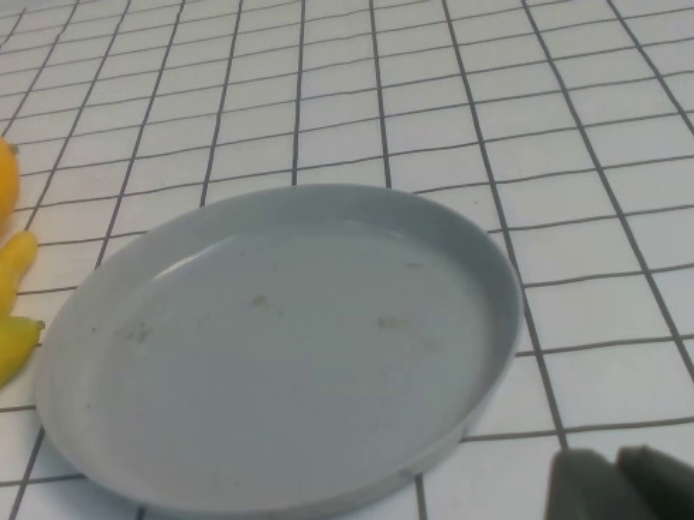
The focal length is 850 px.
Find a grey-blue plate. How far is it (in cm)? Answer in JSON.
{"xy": [277, 353], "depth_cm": 35.6}
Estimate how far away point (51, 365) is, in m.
0.36
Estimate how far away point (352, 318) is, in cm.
36.2
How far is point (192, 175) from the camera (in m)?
0.48
